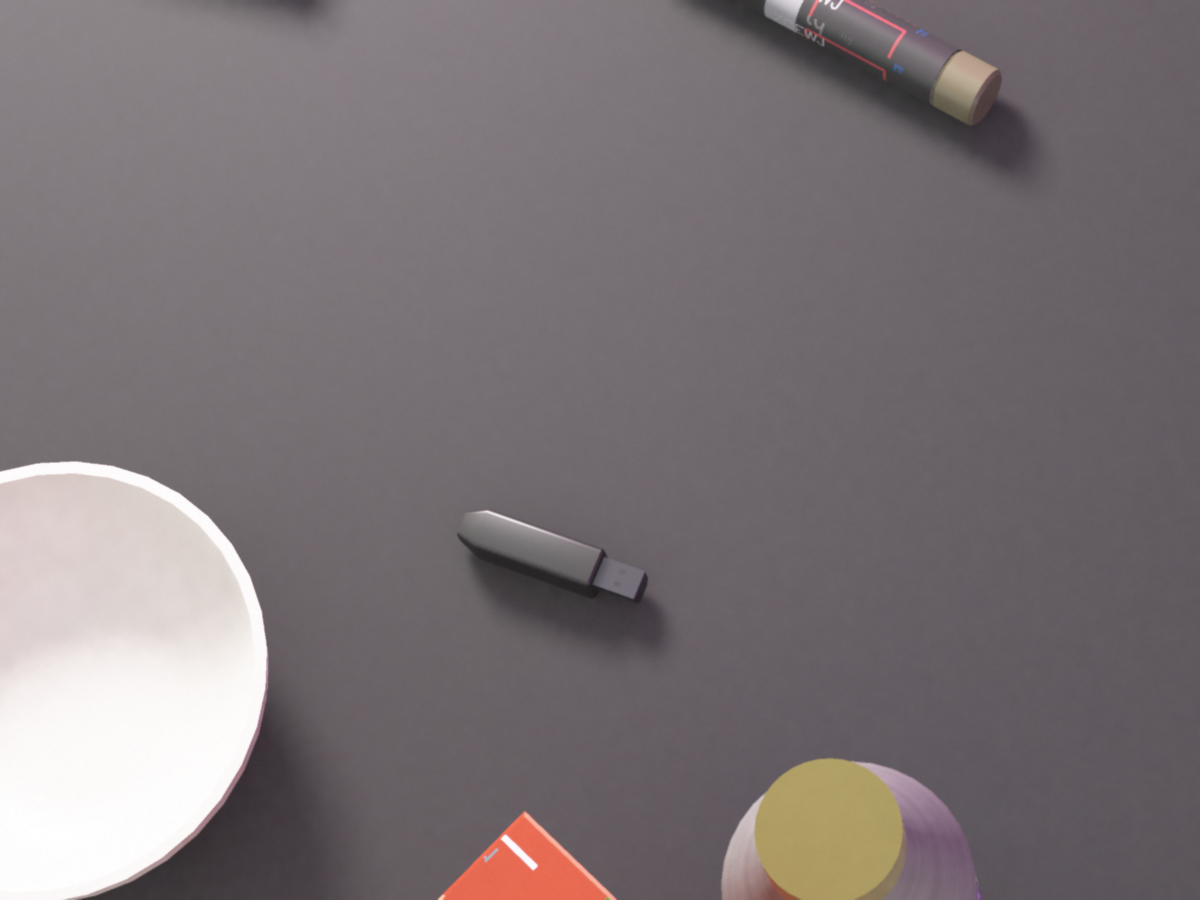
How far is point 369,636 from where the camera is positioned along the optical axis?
86.6cm

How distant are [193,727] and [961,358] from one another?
223 millimetres

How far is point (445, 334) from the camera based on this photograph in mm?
893

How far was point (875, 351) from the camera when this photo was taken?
872 millimetres

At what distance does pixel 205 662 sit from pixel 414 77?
0.583ft

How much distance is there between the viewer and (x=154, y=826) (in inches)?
33.30

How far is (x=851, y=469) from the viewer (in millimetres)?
862

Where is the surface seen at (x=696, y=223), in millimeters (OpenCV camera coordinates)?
(26, -61, 893)

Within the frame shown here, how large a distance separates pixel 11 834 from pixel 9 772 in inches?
0.71

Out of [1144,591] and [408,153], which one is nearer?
[1144,591]

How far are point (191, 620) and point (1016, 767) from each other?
0.716 feet

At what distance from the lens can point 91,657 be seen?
0.87 metres

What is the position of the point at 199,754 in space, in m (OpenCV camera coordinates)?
(-0.104, 0.079, 0.854)

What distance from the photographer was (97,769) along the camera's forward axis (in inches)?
33.86

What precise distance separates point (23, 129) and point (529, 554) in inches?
8.01

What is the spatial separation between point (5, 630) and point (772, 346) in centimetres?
21.8

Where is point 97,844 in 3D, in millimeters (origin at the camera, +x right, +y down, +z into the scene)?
(-129, 102, 849)

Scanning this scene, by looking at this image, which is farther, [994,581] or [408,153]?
[408,153]

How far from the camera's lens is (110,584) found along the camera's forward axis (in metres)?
0.88

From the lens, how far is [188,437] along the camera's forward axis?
0.89 meters
